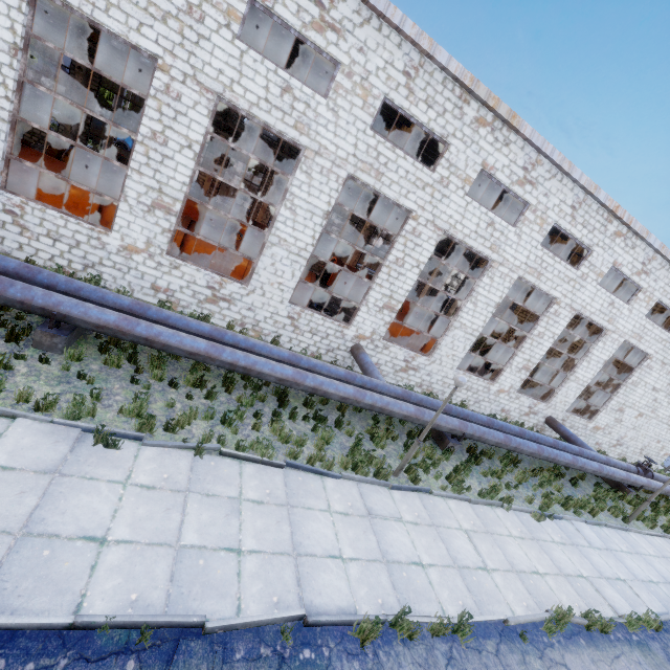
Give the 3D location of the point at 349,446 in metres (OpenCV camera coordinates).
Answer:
(0.41, 3.23, 9.72)

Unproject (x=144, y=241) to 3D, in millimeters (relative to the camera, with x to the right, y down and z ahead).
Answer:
(-6217, -3066, 10961)

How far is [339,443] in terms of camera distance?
9641 mm

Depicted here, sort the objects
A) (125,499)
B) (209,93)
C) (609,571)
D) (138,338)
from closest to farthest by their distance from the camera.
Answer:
1. (125,499)
2. (138,338)
3. (209,93)
4. (609,571)

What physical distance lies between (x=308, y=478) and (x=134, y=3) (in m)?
12.7

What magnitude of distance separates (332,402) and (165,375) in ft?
17.7

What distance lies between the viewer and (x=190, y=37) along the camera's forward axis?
359 inches

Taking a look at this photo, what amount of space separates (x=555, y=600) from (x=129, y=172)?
53.3 ft

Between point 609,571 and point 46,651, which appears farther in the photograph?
point 609,571

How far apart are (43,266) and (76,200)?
408 cm

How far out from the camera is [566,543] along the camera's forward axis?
10.6 m

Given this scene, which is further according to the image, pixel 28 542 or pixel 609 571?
pixel 609 571

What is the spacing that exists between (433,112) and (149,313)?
36.3ft

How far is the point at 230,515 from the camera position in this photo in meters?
6.06

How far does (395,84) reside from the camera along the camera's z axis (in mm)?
10711

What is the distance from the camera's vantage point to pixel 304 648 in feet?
15.8

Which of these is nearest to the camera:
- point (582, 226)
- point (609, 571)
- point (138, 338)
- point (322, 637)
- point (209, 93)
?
point (322, 637)

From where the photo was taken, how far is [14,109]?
29.6ft

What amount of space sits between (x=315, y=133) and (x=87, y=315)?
8.46m

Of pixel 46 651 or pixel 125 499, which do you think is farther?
pixel 125 499

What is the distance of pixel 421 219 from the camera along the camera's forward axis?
12828 millimetres

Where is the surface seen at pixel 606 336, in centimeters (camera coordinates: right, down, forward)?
(1462, 8, 1803)

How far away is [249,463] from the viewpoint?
7.39 meters
